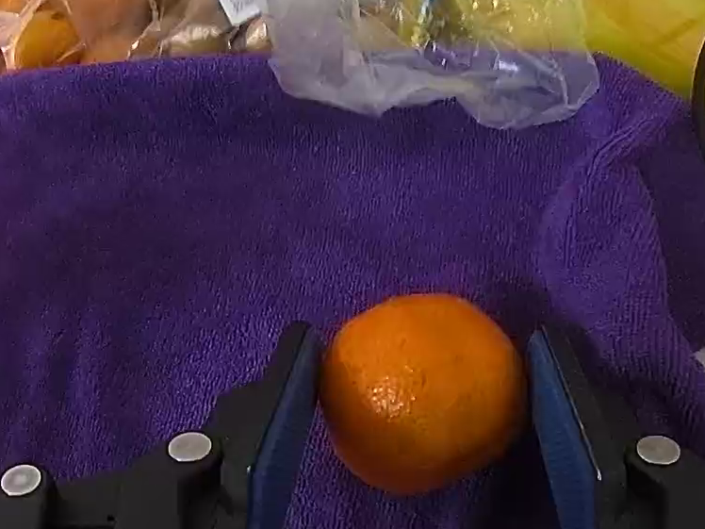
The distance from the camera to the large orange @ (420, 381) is 10.1 centimetres.
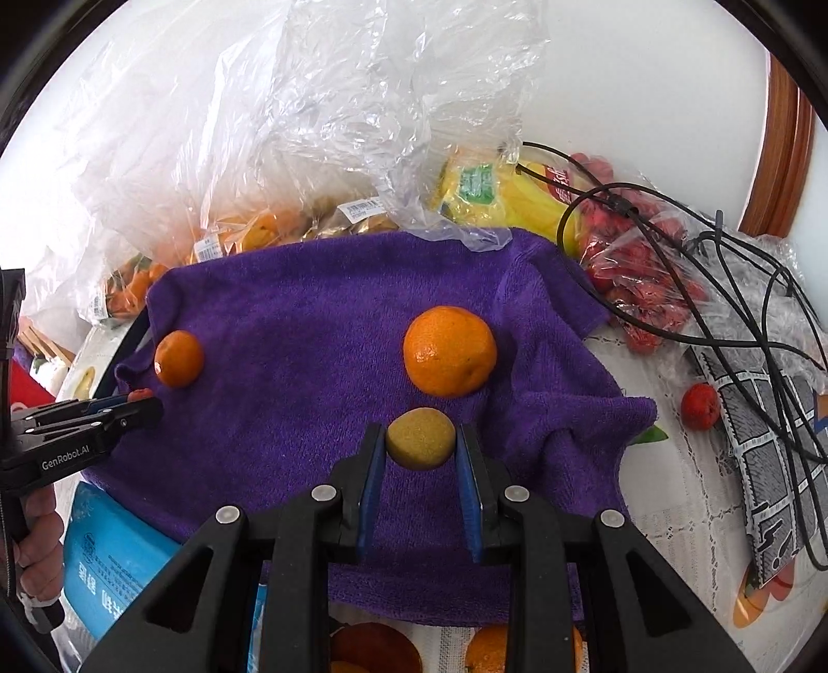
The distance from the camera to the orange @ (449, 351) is 13.9 centimetres.
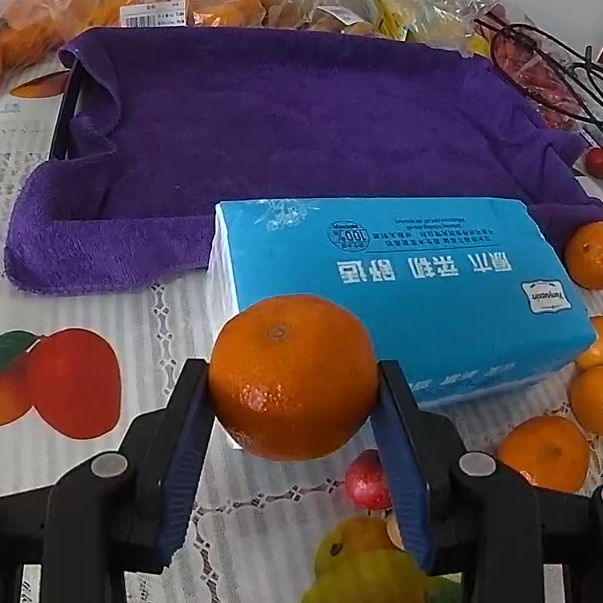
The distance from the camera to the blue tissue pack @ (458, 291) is 17.7 centimetres.
